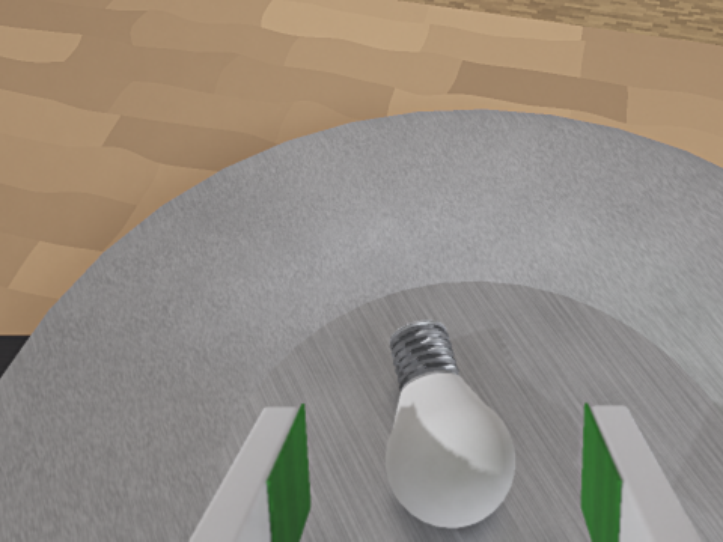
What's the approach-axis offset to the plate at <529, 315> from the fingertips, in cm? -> 6.3 centimetres
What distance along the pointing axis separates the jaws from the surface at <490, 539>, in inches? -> 0.8 inches
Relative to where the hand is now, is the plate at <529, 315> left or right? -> Right
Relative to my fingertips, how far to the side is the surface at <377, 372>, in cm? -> Left 1.6 centimetres
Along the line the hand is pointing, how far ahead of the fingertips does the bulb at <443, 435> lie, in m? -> 0.011 metres
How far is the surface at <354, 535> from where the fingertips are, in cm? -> 4.0 centimetres
